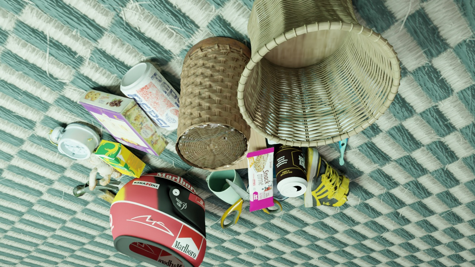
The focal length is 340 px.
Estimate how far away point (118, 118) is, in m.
0.701
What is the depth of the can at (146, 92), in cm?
69.2
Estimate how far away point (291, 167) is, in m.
0.791
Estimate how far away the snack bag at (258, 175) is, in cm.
85.4
